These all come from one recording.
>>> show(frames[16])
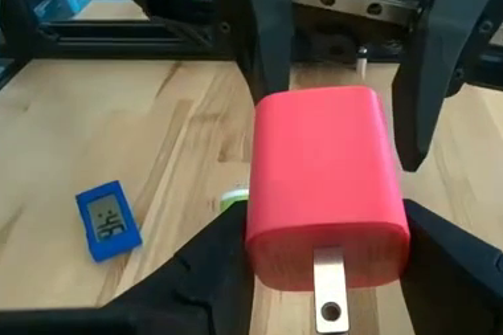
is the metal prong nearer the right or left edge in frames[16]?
right
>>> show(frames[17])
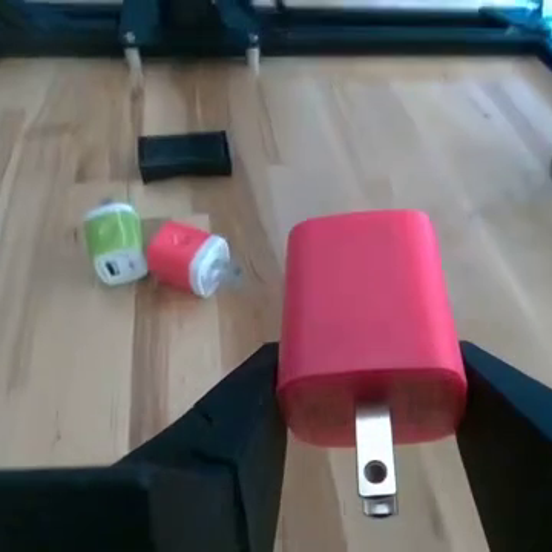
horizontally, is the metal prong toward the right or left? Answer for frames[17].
right
